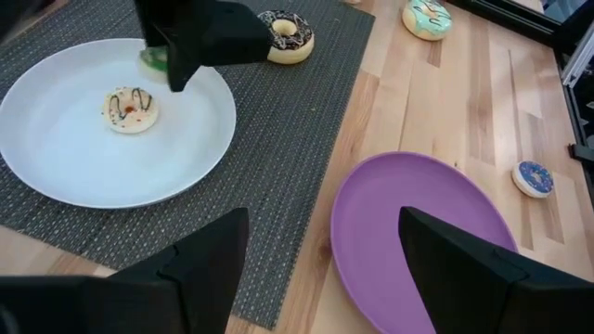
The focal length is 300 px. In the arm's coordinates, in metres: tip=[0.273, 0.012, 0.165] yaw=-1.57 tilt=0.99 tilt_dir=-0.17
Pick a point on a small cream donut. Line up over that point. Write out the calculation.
Small cream donut: pixel (131, 109)
Going straight down, the gripper lands at: (261, 309)
Offset right in the picture ≈ -0.138 m
Offset up in the picture ≈ 0.157 m
Picture right, in the arm's axes = (cos(yaw), sin(yaw)) = (cos(-1.57), sin(-1.57)) = (0.001, -1.000)
Picture up, in the arm's axes = (-sin(yaw), cos(yaw)) = (1.000, 0.001)
Move = offset right × picture right + offset up × picture up = -0.138 × (0.001, -1.000) + 0.157 × (1.000, 0.001) = (0.157, 0.138) m
New position = tip + move = (0.273, 0.012) + (0.157, 0.138) = (0.430, 0.150) m
Distance to move = √(0.157² + 0.138²) = 0.209 m
Lined up before moving (within 0.02 m)? 0.209 ≥ 0.02, so no
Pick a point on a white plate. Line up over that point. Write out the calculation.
White plate: pixel (96, 167)
Going straight down, the gripper lands at: (261, 309)
Offset right in the picture ≈ -0.156 m
Offset up in the picture ≈ 0.105 m
Picture right, in the arm's axes = (cos(yaw), sin(yaw)) = (cos(-1.57), sin(-1.57)) = (0.001, -1.000)
Picture up, in the arm's axes = (-sin(yaw), cos(yaw)) = (1.000, 0.001)
Move = offset right × picture right + offset up × picture up = -0.156 × (0.001, -1.000) + 0.105 × (1.000, 0.001) = (0.105, 0.156) m
New position = tip + move = (0.273, 0.012) + (0.105, 0.156) = (0.378, 0.168) m
Distance to move = √(0.105² + 0.156²) = 0.188 m
Lined up before moving (within 0.02 m)? 0.188 ≥ 0.02, so no
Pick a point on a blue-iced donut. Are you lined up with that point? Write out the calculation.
Blue-iced donut: pixel (531, 175)
Going straight down, the gripper lands at: (261, 309)
Offset right in the picture ≈ 0.320 m
Offset up in the picture ≈ 0.163 m
Picture right, in the arm's axes = (cos(yaw), sin(yaw)) = (cos(-1.57), sin(-1.57)) = (0.001, -1.000)
Picture up, in the arm's axes = (-sin(yaw), cos(yaw)) = (1.000, 0.001)
Move = offset right × picture right + offset up × picture up = 0.320 × (0.001, -1.000) + 0.163 × (1.000, 0.001) = (0.163, -0.320) m
New position = tip + move = (0.273, 0.012) + (0.163, -0.320) = (0.436, -0.308) m
Distance to move = √(0.163² + (-0.320)²) = 0.359 m
Lined up (within 0.02 m)? 0.359 ≥ 0.02, so no
